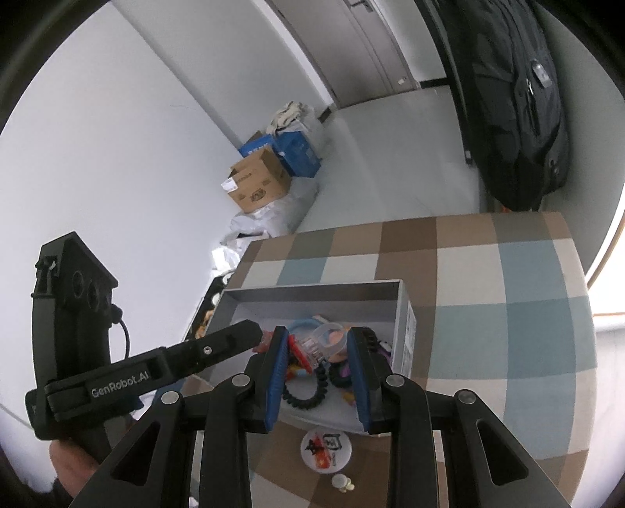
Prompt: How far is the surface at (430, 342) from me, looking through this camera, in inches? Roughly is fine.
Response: about 7 in

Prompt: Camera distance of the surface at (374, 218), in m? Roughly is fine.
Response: about 0.90 m

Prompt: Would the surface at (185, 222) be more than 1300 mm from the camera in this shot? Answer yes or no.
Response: no

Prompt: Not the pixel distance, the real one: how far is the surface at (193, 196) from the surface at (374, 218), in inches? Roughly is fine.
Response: about 32 in

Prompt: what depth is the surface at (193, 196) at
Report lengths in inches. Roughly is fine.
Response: about 39 in

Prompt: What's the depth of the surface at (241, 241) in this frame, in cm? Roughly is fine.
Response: about 108 cm

